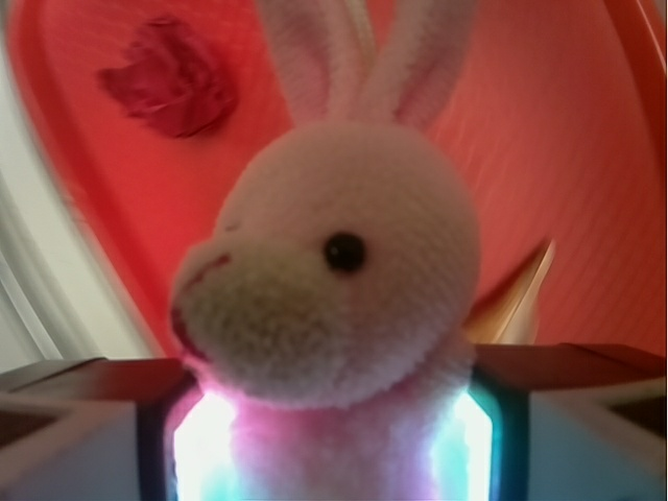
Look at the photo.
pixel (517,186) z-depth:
16.0 cm.
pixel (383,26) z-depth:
13.9 cm.
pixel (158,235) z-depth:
20.3 cm.
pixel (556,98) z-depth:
14.5 cm.
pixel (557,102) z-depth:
14.6 cm.
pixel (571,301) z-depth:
17.1 cm.
